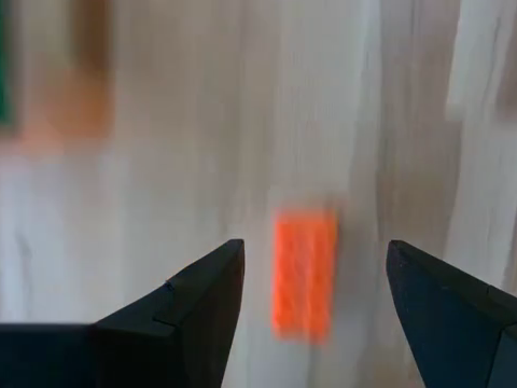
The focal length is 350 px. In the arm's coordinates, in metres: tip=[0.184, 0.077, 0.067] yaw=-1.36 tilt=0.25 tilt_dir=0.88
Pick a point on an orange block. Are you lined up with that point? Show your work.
Orange block: at (305, 238)
Where the gripper would land: (333, 210)
Error right in the image ≈ -0.014 m
Error up in the image ≈ -0.013 m
Image right, in the arm's axes = (cos(yaw), sin(yaw)) = (cos(-1.36), sin(-1.36)) = (0.209, -0.978)
Image up, in the arm's axes = (-sin(yaw), cos(yaw)) = (0.978, 0.209)
Move = error right × image right + error up × image up = -0.014 × (0.209, -0.978) + (-0.013) × (0.978, 0.209) = (-0.016, 0.011) m
Goal = tip + move = (0.184, 0.077) + (-0.016, 0.011) = (0.168, 0.088) m
Distance to move = √((-0.016)² + 0.011²) = 0.019 m
Lined up (within 0.02 m)? 0.019 < 0.02, so yes
